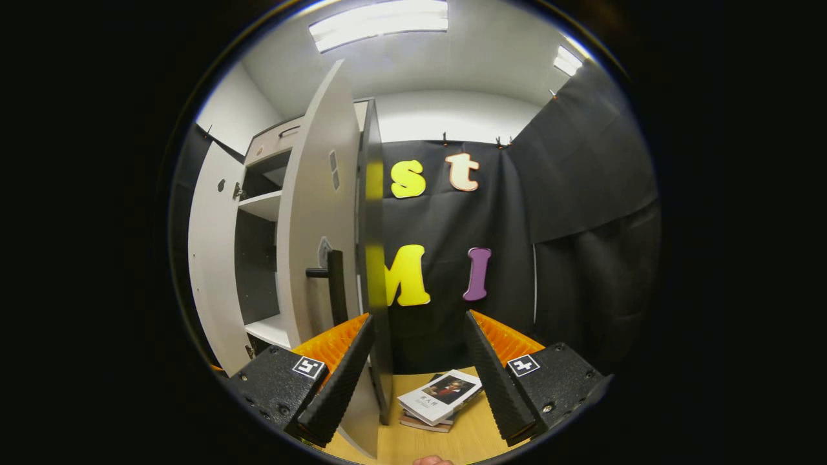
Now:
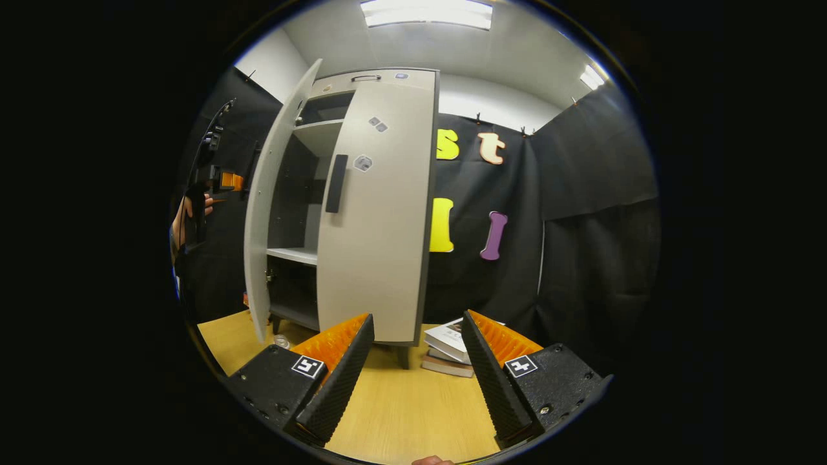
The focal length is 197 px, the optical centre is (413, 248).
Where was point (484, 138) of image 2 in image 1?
[454, 162]
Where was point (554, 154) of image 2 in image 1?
[536, 164]
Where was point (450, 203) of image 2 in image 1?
[420, 249]
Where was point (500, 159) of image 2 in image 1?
[474, 183]
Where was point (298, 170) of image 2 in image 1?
[254, 243]
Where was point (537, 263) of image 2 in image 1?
[531, 291]
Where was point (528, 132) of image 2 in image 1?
[505, 141]
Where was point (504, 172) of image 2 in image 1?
[482, 197]
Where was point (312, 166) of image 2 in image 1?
[269, 233]
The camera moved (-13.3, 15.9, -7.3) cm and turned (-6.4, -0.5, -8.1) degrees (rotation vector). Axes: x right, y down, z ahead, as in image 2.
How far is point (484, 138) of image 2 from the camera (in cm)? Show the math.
Match in image 1: (454, 162)
Lens distortion: too large to triangulate
Depth ≈ 94.2 cm
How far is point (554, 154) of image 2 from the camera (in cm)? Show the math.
Match in image 1: (536, 164)
Lens distortion: too large to triangulate
Depth ≈ 77.6 cm
